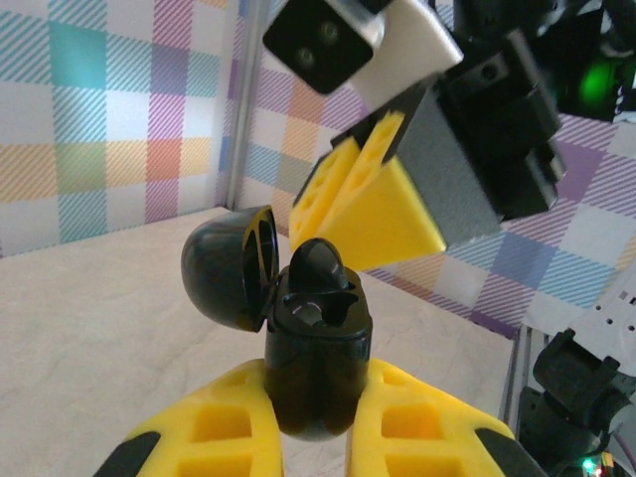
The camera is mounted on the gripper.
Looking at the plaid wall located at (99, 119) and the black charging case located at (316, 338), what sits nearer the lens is the black charging case.
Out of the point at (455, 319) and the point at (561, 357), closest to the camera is the point at (561, 357).
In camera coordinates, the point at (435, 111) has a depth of 133 millimeters.
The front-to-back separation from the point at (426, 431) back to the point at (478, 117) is 82 millimeters.
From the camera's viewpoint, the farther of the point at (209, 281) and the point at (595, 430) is the point at (595, 430).
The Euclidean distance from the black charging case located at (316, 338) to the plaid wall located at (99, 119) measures 739 millimeters.
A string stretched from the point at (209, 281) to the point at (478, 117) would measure 126 millimeters.
